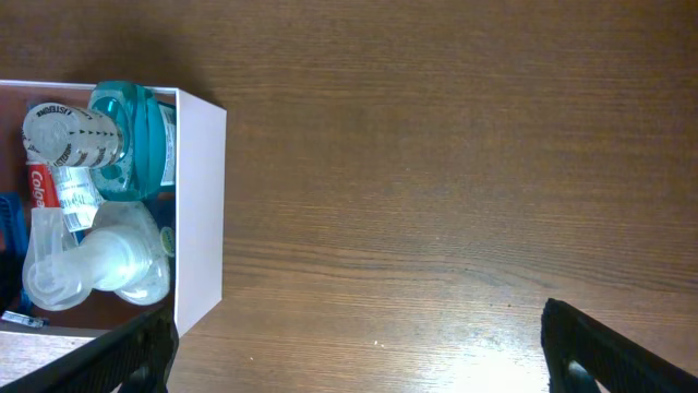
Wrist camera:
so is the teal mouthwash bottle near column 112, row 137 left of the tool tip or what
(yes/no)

yes

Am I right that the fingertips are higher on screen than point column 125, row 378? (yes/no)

yes

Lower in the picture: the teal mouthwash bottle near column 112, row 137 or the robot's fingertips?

the robot's fingertips

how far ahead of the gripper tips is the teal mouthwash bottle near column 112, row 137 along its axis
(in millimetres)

126 millimetres

